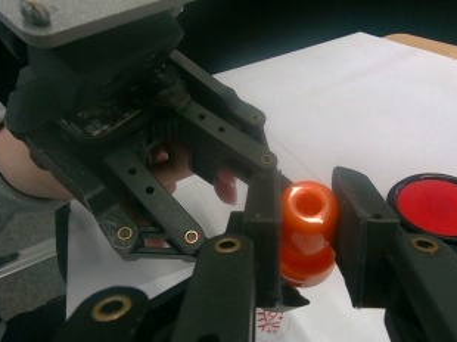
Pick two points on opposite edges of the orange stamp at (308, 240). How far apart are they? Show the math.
Real size ≈ 3.2 cm
Endpoints: (307, 287), (311, 182)
Apparent size = √((311 - 307)² + (287 - 182)²) = 105 px
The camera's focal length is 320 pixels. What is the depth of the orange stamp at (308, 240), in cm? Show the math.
Depth = focal length × real size / apparent size = 320 × 3.2 / 105 = 9.8 cm
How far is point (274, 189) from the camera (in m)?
0.091
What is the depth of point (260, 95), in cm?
41.4
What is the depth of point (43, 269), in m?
1.168
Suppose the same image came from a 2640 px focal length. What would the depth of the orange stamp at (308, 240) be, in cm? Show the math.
Depth = focal length × real size / apparent size = 2640 × 3.2 / 105 = 80.5 cm
